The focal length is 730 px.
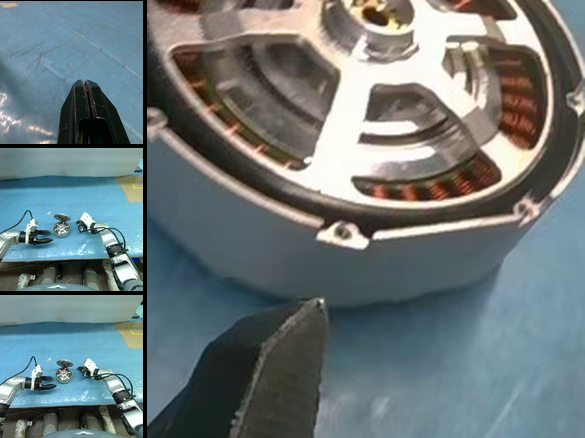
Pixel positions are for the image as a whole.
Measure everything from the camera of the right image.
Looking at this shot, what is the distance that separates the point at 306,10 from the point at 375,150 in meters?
0.03

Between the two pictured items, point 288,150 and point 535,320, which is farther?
point 535,320

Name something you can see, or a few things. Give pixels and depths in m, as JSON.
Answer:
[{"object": "spoked rotor", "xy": [358, 33], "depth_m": 0.131}]

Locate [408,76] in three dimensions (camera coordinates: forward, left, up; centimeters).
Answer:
(13.2, -0.8, 2.5)

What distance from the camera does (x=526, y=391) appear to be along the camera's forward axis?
142 mm

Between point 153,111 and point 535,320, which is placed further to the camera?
point 535,320

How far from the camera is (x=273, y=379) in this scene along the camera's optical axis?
82 mm

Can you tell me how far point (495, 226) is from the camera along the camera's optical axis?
121 mm

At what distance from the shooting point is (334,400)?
13.0 cm

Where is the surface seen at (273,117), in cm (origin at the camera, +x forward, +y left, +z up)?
(12.1, 1.5, 1.6)

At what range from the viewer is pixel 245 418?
0.234 feet

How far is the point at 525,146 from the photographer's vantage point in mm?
133

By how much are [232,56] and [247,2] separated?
0.01 meters

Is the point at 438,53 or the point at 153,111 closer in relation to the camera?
the point at 153,111

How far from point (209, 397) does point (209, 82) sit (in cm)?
6.1

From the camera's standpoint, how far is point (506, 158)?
12.9 centimetres

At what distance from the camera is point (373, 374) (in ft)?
0.44
